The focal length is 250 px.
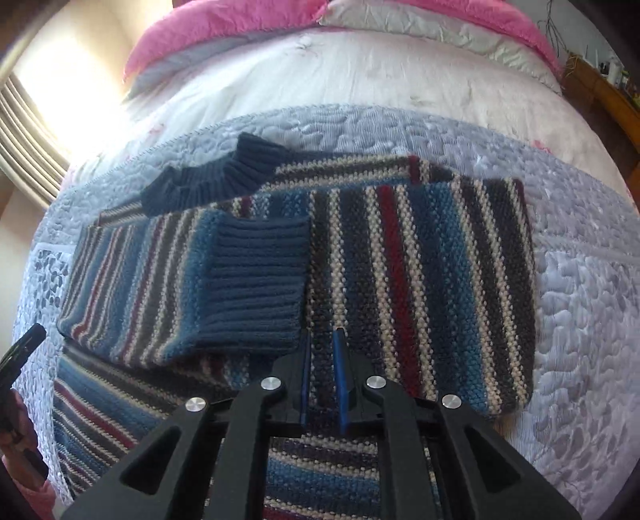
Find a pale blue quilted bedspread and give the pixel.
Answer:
(580,319)

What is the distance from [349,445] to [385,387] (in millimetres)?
84

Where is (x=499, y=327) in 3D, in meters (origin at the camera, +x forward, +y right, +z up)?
(0.123, 0.115, -0.036)

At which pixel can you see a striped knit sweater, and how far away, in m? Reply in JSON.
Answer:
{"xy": [419, 280], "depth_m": 0.145}

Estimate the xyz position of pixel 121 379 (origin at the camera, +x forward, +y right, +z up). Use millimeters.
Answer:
(155, -184, -100)

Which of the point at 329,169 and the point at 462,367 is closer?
the point at 462,367

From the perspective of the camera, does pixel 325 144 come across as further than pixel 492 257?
Yes

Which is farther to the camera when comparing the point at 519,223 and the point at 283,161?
the point at 283,161

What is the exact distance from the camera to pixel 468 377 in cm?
12.0

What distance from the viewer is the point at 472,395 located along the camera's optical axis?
11.5cm

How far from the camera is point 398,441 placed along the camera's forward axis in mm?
49

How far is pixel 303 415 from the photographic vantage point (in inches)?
2.52

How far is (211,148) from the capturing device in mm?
245

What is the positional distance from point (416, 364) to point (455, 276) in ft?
0.198

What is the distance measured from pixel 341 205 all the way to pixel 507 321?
0.142m

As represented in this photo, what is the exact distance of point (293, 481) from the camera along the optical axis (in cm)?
11.4

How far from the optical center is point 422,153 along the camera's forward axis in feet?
0.621

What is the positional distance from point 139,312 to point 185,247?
7.0 centimetres

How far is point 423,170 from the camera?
170 millimetres

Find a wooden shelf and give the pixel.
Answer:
(608, 95)
